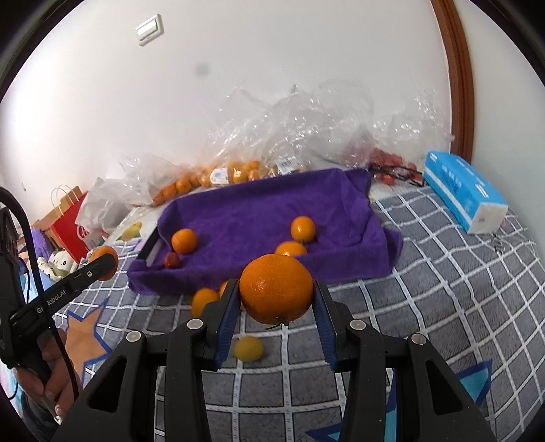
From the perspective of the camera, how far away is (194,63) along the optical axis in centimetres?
37.0

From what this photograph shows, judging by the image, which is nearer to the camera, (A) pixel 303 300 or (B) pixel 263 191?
(A) pixel 303 300

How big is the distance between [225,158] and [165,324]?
0.377 meters

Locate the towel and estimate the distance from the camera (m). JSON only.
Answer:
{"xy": [259, 218], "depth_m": 0.331}

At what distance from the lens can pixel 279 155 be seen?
40.1cm

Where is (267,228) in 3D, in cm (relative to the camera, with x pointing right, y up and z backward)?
(-1.4, 0.4, -30.4)

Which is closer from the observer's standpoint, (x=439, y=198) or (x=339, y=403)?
(x=339, y=403)

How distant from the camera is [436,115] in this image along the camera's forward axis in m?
0.296

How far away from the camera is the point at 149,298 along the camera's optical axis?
23.9cm

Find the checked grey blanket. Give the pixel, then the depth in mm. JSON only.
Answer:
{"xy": [442, 272], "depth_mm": 174}

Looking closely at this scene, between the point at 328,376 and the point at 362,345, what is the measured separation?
0.340 ft

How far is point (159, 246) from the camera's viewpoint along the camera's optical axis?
0.313 m

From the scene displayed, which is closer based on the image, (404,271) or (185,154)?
(404,271)

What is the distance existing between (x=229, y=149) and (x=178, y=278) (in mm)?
332

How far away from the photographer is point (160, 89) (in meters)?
0.409

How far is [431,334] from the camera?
0.132m

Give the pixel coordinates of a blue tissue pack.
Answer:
[460,190]

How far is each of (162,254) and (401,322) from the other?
0.333m

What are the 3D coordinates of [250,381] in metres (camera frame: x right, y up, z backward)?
(-0.022, -0.126, -0.142)

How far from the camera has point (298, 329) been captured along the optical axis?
179mm
